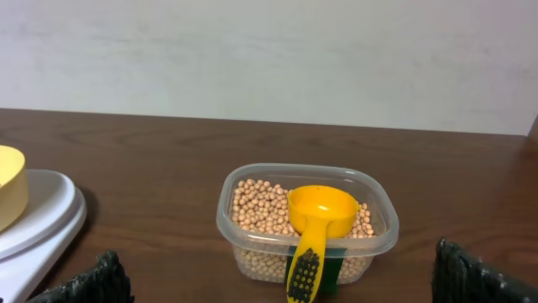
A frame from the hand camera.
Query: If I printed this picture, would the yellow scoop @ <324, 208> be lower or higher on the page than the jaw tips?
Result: higher
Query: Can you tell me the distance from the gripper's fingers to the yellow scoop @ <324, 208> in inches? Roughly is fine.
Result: 8
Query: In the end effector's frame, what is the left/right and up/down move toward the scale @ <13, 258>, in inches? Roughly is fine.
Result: left by 9, down by 4
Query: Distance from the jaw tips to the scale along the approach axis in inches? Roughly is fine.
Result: 5
